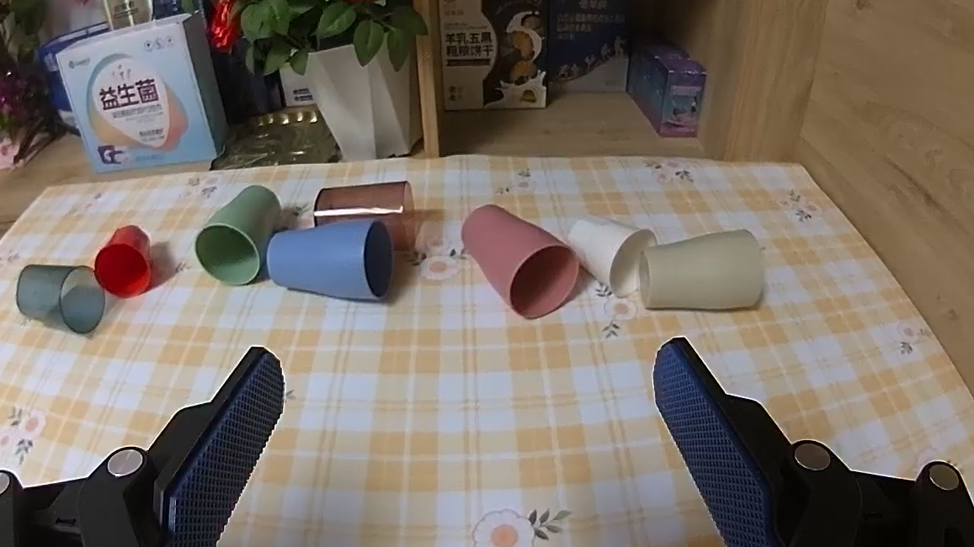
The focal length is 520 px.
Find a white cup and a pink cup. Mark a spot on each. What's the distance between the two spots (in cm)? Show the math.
White cup: pixel (609, 249), depth: about 43.5 cm
Pink cup: pixel (530, 288), depth: about 46.9 cm
Difference across the image: about 7.4 cm
Depth difference = 46.9 - 43.5 = 3.4 cm
Distance = sqrt(difference across the image^2 + depth difference^2) = sqrt(7.4^2 + 3.4^2) = 8.1 cm
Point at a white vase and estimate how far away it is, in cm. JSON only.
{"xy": [362, 101], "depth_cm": 64.6}
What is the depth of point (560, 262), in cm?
45.7
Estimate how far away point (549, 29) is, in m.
0.795
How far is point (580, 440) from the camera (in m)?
0.342
